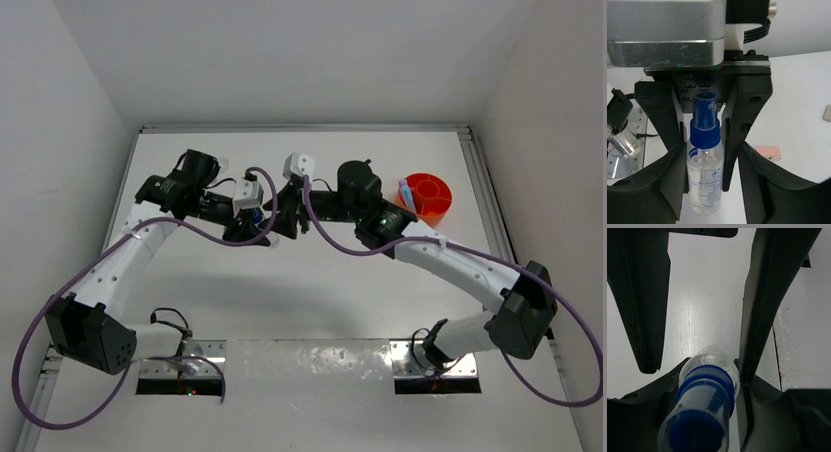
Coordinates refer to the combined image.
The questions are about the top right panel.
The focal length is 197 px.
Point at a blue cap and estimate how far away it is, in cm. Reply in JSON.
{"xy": [705, 136], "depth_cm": 14.1}
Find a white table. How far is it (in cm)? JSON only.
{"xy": [792, 85], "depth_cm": 60.6}
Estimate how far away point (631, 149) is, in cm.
47.9
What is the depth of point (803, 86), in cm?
60.0
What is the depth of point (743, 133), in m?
0.154
